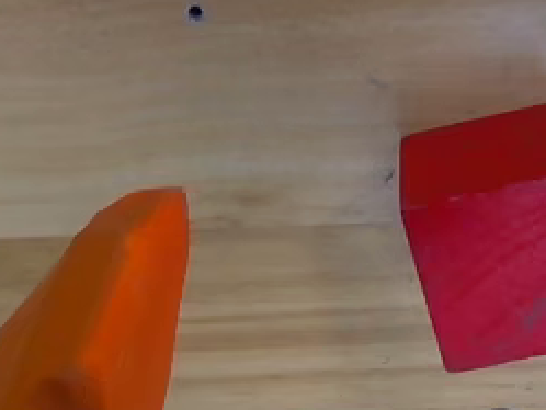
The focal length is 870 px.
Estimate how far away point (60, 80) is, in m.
0.200
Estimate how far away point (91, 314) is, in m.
0.101
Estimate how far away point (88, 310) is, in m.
0.101
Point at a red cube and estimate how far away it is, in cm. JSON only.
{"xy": [518, 235], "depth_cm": 16.7}
